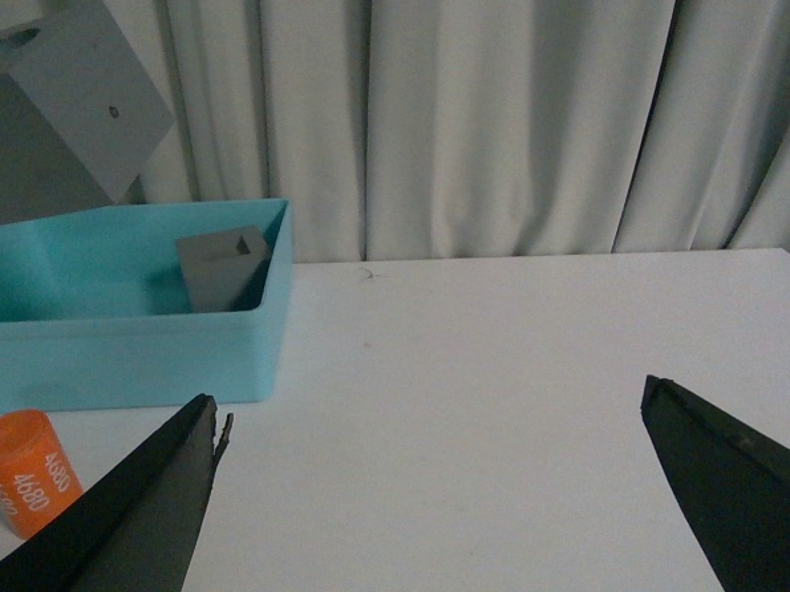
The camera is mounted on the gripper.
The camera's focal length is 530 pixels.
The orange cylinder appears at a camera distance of 32.5 centimetres.
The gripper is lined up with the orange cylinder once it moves 22.4 centimetres to the left and 18.8 centimetres down.
